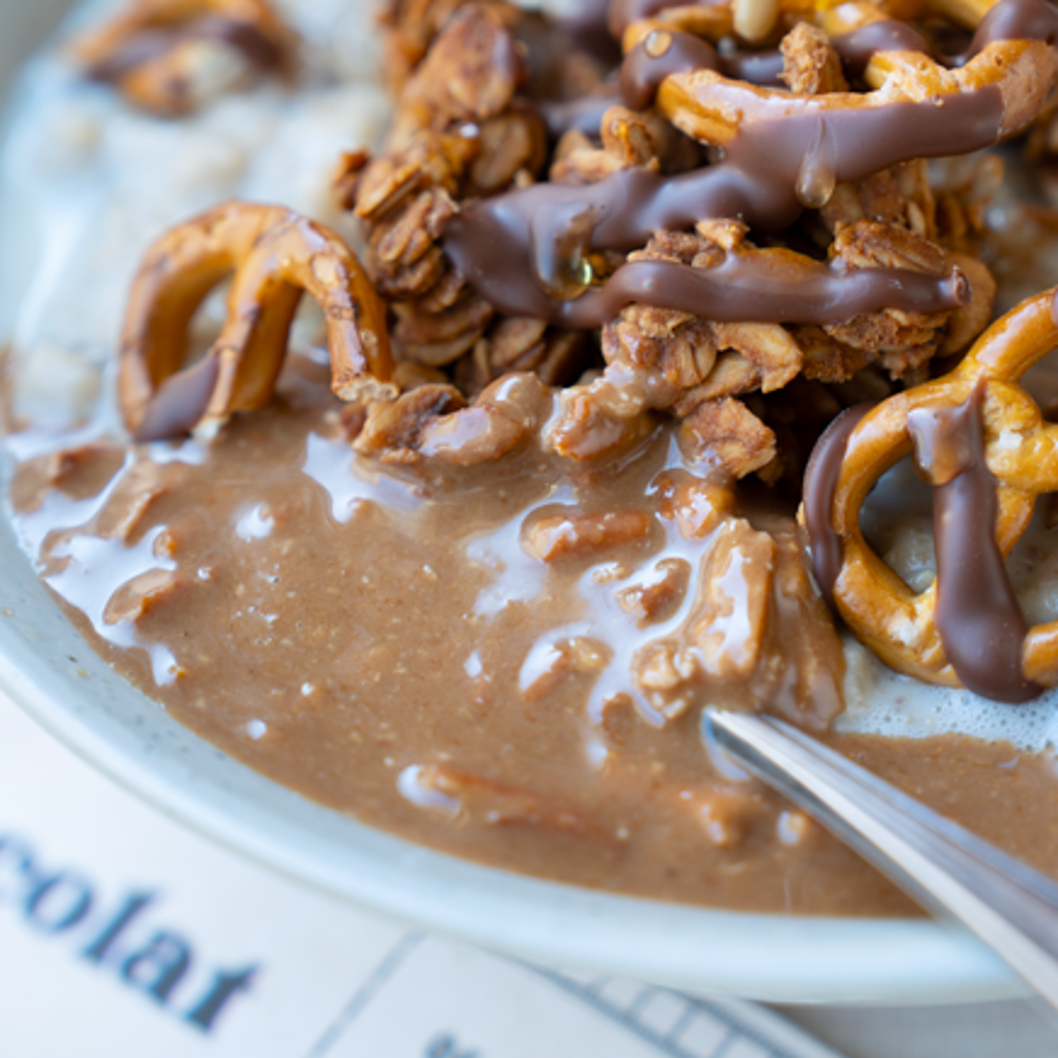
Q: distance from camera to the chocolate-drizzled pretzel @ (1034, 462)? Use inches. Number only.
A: 9.3
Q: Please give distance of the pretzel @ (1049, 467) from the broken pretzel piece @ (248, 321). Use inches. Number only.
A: 3.1
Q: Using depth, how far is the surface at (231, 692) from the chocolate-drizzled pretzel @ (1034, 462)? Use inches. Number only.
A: 3.0
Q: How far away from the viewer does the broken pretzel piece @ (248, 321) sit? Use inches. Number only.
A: 10.1
